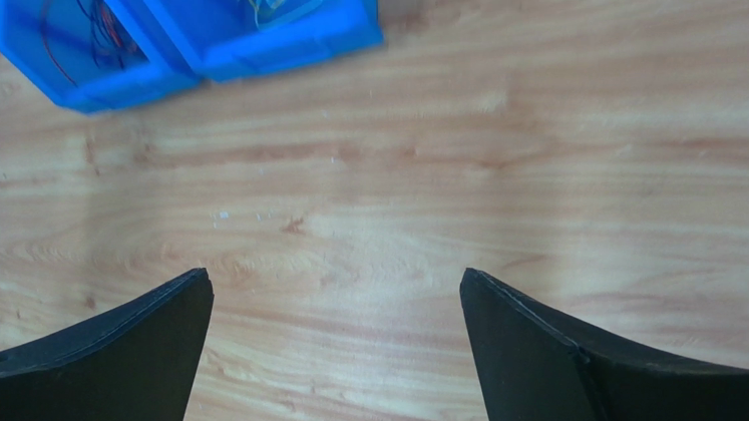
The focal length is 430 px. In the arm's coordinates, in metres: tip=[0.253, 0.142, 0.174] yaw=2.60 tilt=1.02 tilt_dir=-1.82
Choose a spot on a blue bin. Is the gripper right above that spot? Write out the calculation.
Blue bin: pixel (231, 48)
Spot straight below the gripper: (441, 273)
Gap right in the picture: about -0.145 m
Gap up in the picture: about 0.171 m
Picture right, in the arm's axes = (cos(yaw), sin(yaw)) = (cos(2.60), sin(2.60)) = (-0.857, 0.516)
Picture up, in the arm's axes = (-sin(yaw), cos(yaw)) = (-0.516, -0.857)
Move = gap right * picture right + gap up * picture up = -0.145 * (-0.857, 0.516) + 0.171 * (-0.516, -0.857) = (0.036, -0.221) m
Goal = tip + move = (0.253, 0.142) + (0.036, -0.221) = (0.289, -0.079) m
Length of the move = sqrt(0.036^2 + (-0.221)^2) = 0.224 m
Lined up (within 0.02 m)? 0.224 >= 0.02, so no
